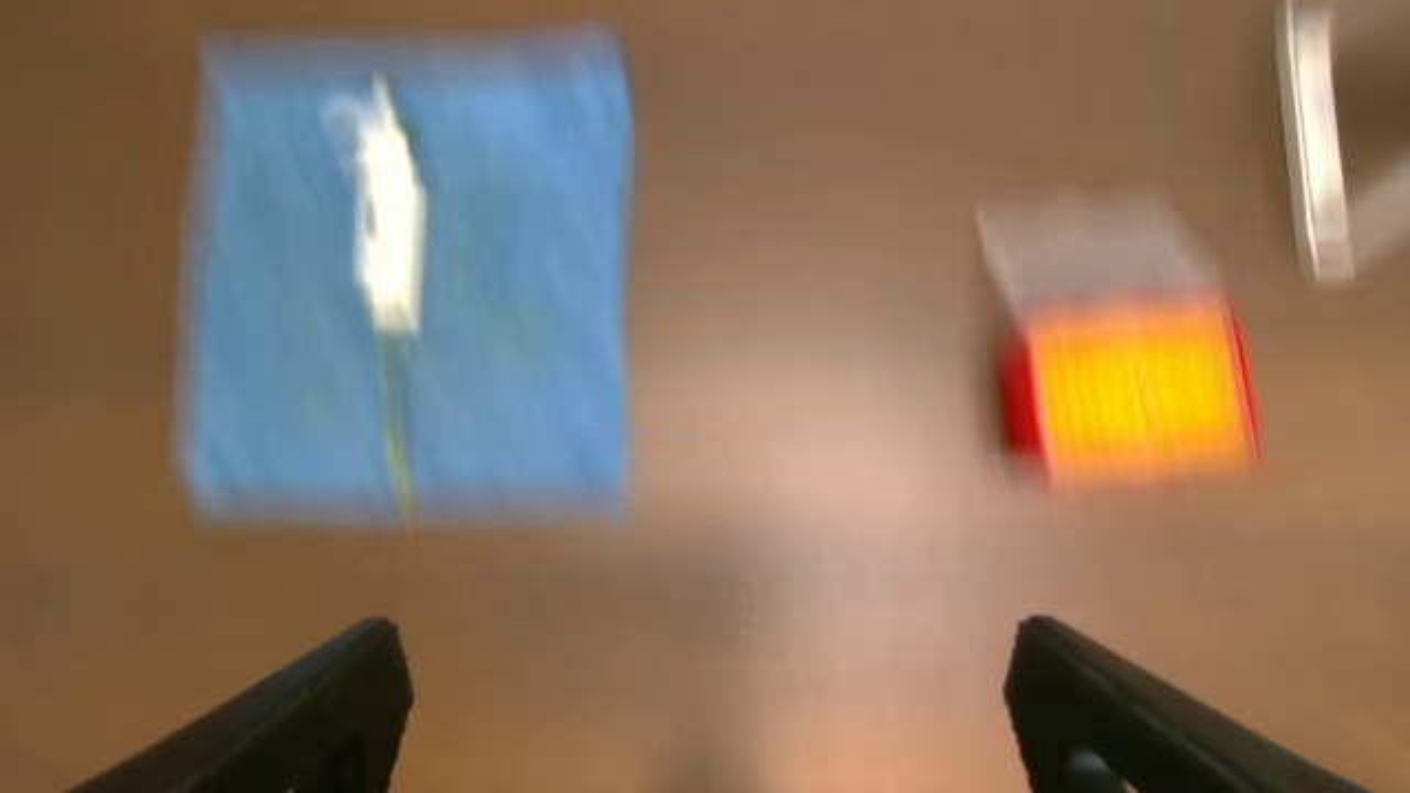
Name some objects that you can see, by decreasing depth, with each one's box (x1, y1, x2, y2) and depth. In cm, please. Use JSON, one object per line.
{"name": "blue cloth", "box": [181, 31, 632, 518], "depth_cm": 52.0}
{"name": "silver metal object", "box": [1278, 0, 1410, 284], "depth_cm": 51.7}
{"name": "red and orange box", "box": [1000, 295, 1260, 485], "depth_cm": 43.1}

